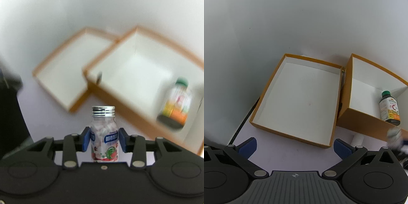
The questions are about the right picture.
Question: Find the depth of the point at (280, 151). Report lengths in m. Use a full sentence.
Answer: The point at (280, 151) lies at roughly 0.303 meters from the camera.

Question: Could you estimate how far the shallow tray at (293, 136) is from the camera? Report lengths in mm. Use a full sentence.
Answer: The distance between the lens and the shallow tray at (293, 136) is 299 millimeters.

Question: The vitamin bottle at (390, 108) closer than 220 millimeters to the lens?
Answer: no

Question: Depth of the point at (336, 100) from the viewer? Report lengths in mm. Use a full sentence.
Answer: In camera coordinates, the point at (336, 100) has a depth of 398 millimeters.

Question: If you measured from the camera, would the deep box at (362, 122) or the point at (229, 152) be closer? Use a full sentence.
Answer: Between the point at (229, 152) and the deep box at (362, 122), the nearer to the camera turns out to be the point at (229, 152).

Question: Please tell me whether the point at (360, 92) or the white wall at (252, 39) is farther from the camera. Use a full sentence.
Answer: Of the two, the point at (360, 92) and the white wall at (252, 39), the farther is the white wall at (252, 39).

